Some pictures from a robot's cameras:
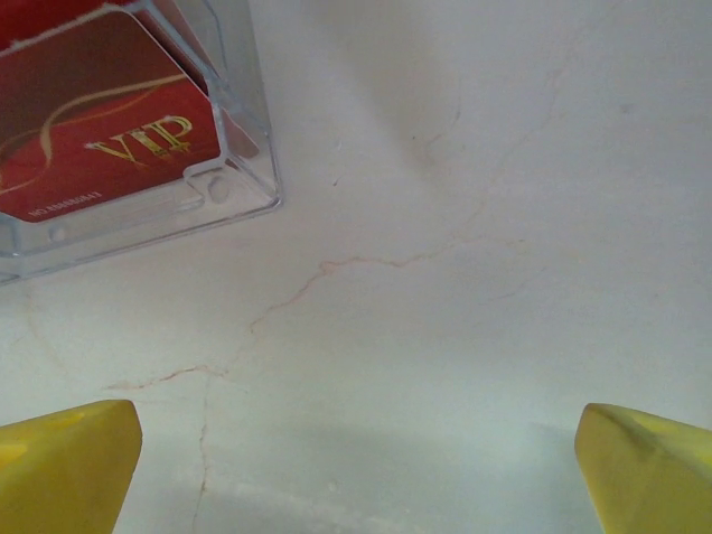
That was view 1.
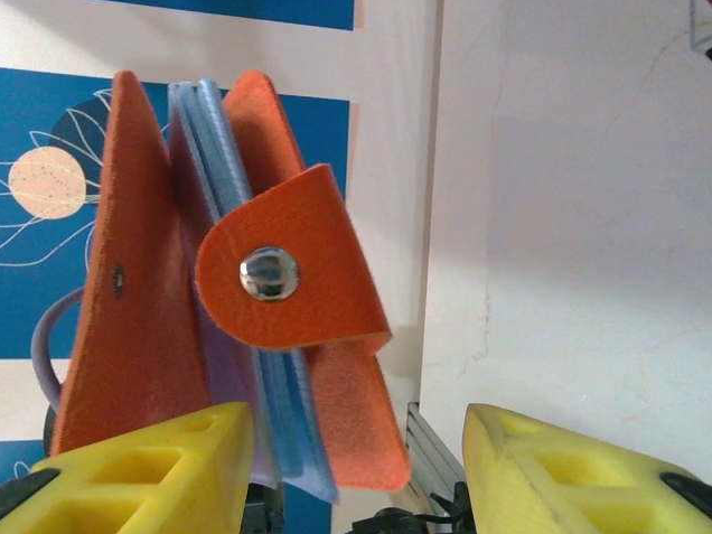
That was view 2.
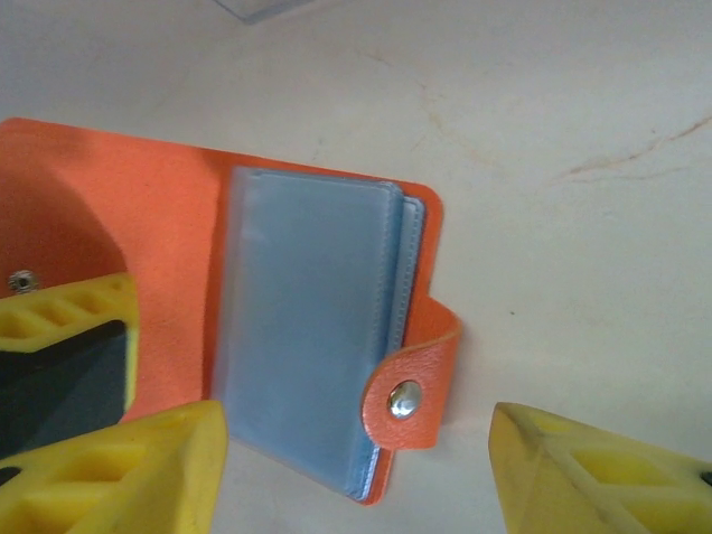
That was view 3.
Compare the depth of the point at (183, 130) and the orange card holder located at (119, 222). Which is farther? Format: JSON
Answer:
{"answer": "point at (183, 130)"}
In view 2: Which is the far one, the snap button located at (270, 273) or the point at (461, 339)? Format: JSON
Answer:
{"answer": "point at (461, 339)"}
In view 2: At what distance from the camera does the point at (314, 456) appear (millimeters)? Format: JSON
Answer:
{"answer_mm": 90}
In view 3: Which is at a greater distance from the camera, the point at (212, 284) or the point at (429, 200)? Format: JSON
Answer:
{"answer": "point at (212, 284)"}
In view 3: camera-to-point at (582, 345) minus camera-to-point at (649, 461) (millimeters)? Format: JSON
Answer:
{"answer_mm": 37}
